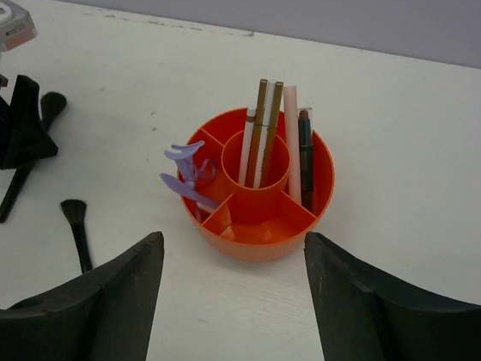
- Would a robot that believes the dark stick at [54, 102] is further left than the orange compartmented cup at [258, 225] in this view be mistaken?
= no
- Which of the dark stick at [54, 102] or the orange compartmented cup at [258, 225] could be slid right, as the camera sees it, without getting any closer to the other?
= the orange compartmented cup
